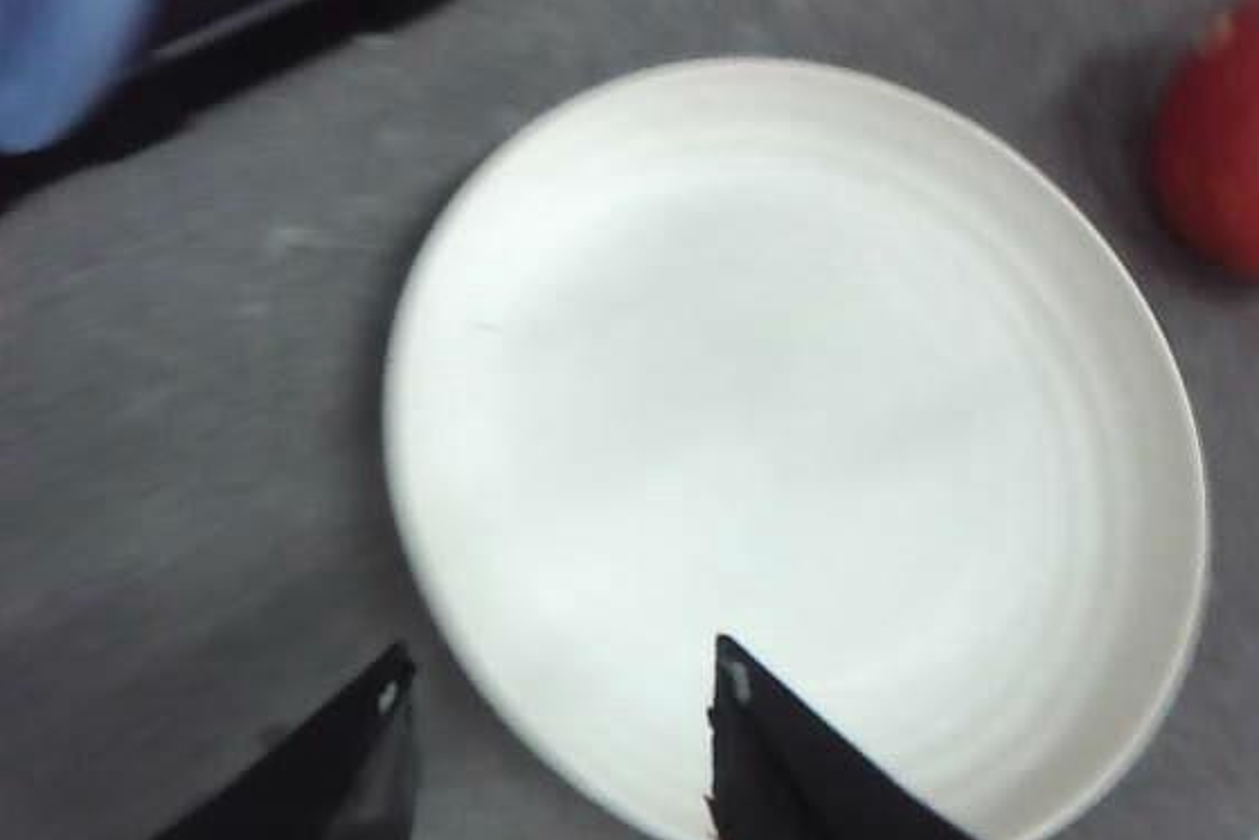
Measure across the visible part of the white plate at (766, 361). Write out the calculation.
Real size ~ 20.9 cm
Opposite edges: (388, 464), (1197, 451)
Size in pixels = sqrt((1197 - 388)**2 + (464 - 451)**2) = 809 px
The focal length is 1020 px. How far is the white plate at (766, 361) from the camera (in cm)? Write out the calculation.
Depth = focal length * real size / size in pixels = 1020 * 20.9 / 809 = 26.4 cm
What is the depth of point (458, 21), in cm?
30.1
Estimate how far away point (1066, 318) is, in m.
0.284
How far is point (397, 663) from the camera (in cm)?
12.0
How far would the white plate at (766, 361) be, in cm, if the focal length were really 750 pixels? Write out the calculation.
Depth = focal length * real size / size in pixels = 750 * 20.9 / 809 = 19.4 cm
